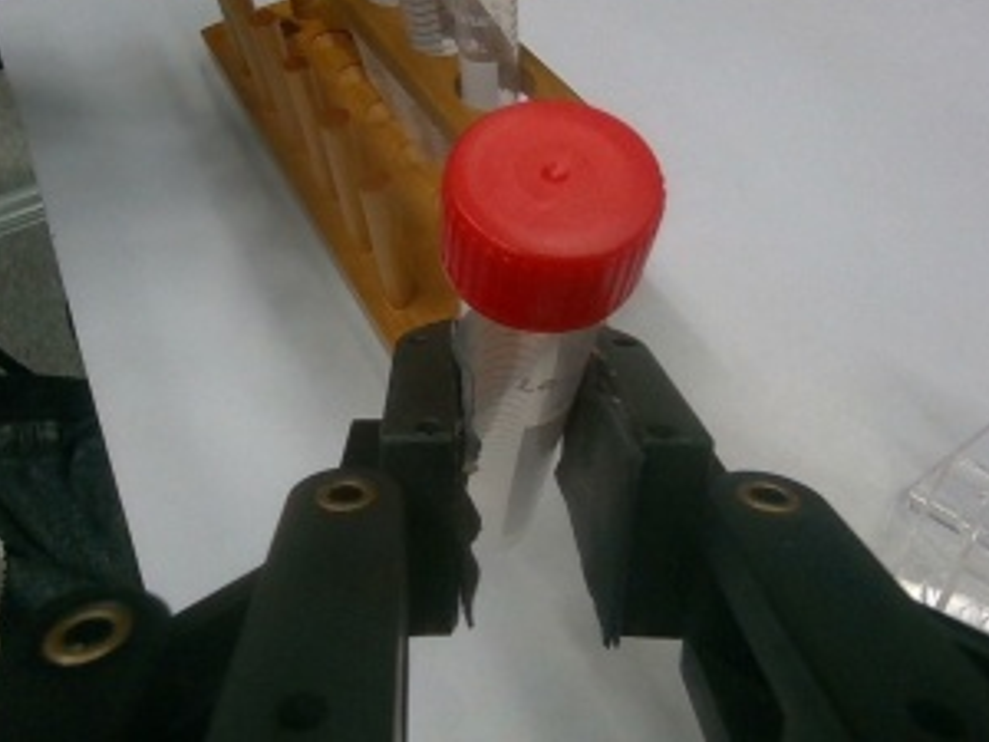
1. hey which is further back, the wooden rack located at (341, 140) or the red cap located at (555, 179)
the wooden rack
